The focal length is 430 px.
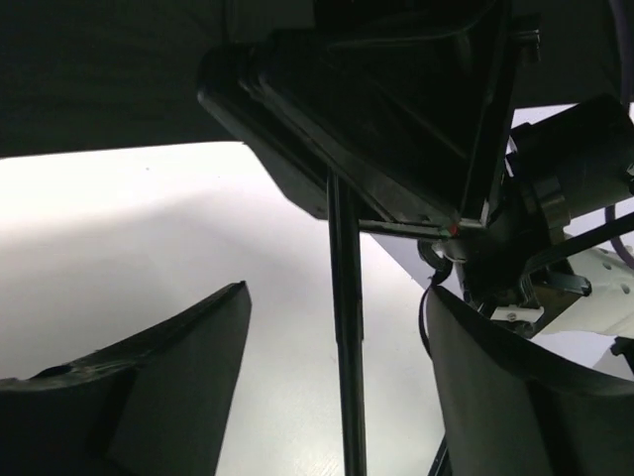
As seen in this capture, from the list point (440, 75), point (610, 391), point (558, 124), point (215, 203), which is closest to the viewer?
point (610, 391)

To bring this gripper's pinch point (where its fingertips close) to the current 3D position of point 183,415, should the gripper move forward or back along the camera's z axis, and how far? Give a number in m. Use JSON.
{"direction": "back", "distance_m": 0.057}

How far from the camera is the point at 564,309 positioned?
0.257 meters

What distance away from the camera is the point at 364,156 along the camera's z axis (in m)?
0.128

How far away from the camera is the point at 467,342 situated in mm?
96

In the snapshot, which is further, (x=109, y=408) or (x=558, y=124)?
(x=558, y=124)

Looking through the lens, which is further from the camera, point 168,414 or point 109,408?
point 168,414

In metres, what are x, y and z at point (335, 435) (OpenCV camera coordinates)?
(0.023, 0.261, 0.564)

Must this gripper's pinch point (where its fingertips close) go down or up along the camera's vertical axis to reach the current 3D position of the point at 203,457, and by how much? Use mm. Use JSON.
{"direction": "down", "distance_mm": 36}

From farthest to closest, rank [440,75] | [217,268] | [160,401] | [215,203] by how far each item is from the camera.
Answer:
[215,203], [217,268], [440,75], [160,401]

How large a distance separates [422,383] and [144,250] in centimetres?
47.9

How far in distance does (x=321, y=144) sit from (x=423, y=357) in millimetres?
689

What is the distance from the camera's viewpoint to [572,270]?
10.20 inches

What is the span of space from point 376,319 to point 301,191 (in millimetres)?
628

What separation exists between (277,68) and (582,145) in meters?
0.155

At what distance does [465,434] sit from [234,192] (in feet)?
2.309

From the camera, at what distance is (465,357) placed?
97 mm

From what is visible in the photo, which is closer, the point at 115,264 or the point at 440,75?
the point at 440,75

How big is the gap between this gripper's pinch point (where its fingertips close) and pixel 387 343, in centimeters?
60.4

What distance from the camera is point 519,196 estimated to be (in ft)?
0.699

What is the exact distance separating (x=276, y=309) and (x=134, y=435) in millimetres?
582

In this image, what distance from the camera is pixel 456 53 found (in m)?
0.141

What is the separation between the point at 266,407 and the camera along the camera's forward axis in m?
0.545

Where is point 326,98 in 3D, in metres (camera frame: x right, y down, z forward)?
(0.002, -0.040, 0.123)

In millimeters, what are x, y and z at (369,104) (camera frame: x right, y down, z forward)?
(16, -42, 134)

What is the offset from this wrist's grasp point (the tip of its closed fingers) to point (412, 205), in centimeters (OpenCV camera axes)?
(2.5, -2.9, -1.0)

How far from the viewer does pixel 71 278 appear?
0.533 metres
